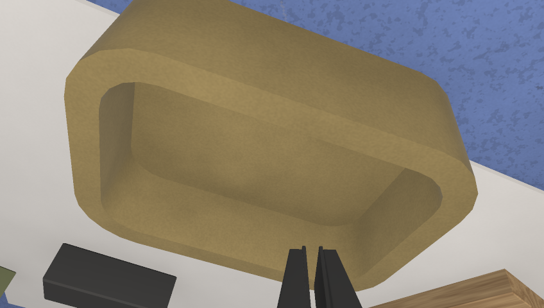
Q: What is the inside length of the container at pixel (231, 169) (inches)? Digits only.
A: 3.8
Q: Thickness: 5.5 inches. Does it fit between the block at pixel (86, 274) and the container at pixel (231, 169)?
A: No
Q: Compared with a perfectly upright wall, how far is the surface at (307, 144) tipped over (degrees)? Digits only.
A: 90
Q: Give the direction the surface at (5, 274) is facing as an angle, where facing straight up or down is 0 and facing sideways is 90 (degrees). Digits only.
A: 90
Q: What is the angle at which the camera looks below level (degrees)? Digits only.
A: 44
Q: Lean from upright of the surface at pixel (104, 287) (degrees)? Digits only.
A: 0
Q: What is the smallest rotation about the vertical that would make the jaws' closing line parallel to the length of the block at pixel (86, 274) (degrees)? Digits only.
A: 22
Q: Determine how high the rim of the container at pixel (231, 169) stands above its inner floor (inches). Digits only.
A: 1.0
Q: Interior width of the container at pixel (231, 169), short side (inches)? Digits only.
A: 2.7
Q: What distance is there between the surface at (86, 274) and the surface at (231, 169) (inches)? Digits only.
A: 5.2
